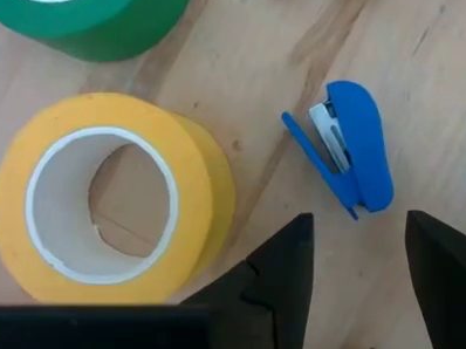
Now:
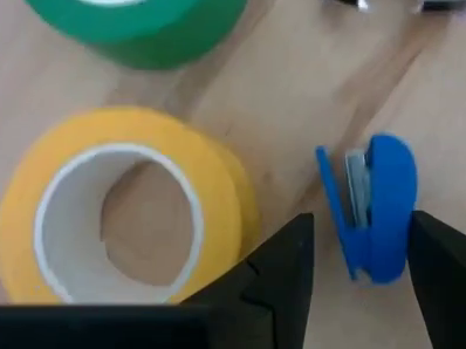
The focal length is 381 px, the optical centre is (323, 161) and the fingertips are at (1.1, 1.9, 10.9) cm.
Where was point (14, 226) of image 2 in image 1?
[8, 218]
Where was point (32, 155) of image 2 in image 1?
[12, 149]
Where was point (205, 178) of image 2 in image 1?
[175, 153]
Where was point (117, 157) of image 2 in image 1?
[92, 141]
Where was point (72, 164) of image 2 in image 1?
[50, 152]
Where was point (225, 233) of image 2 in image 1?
[198, 205]
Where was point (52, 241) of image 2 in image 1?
[45, 228]
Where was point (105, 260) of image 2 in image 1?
[100, 241]
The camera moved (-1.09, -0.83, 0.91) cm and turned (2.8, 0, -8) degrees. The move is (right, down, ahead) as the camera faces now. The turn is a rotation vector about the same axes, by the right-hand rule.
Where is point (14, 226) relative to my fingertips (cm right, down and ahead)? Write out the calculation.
Same point in image 1: (8, 218)
Lens distortion: small
Without the rotation = (8, 218) rotated by (-2.8, 0, 8) degrees = (0, 192)
Parallax in y = 192 - 226 = -34 px
Pixels from centre = 192 - 161 = 31 px
Depth = (focal length * move down - pixels from centre * move ahead) / parallax = (381 * (-0.83) - 31 * 0.91) / (-34) = (-316.23 - 28.21) / (-34) = -344.44 / (-34) = 10.1 cm
Right of the camera = (x - centre x) * depth / focal length = (14 - 323) * 10.1 / 381 = -8.2 cm
Down from the camera = (y - centre y) * depth / focal length = (226 - 161) * 10.1 / 381 = 1.7 cm
From the fingertips = (right, down, depth) - fingertips = (-8.2, 1.7, 10.1) - (1.1, 1.9, 10.9) = (-9.3, -0.2, -0.8) cm
Would closing now pinch that exact spot? no
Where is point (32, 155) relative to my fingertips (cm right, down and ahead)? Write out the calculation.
Same point in image 1: (12, 149)
Lens distortion: small
Without the rotation = (12, 149) rotated by (-2.8, 0, 8) degrees = (16, 125)
Parallax in y = 125 - 155 = -30 px
Pixels from centre = 125 - 161 = -36 px
Depth = (focal length * move down - pixels from centre * move ahead) / parallax = (381 * (-0.83) - (-36) * 0.91) / (-30) = (-316.23 - (-32.76)) / (-30) = -283.47 / (-30) = 9.4 cm
Right of the camera = (x - centre x) * depth / focal length = (32 - 323) * 9.4 / 381 = -7.2 cm
Down from the camera = (y - centre y) * depth / focal length = (155 - 161) * 9.4 / 381 = -0.1 cm
From the fingertips = (right, down, depth) - fingertips = (-7.2, -0.1, 9.4) - (1.1, 1.9, 10.9) = (-8.3, -2.0, -1.5) cm
Would closing now pinch that exact spot? no
